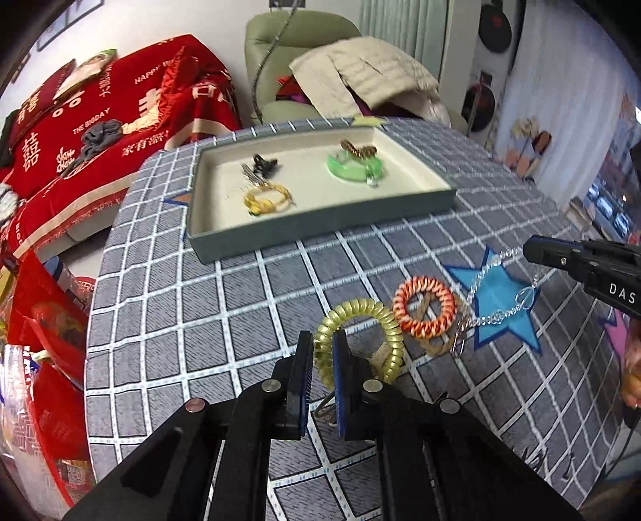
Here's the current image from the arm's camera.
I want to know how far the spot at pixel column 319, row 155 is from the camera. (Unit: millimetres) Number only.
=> 345
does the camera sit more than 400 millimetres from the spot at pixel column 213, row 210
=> no
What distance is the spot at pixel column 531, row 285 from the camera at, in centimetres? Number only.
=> 20.7
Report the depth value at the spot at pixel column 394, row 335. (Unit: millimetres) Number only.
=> 132
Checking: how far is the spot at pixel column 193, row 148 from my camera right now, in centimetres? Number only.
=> 38.6
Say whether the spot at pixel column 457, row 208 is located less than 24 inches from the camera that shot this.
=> yes
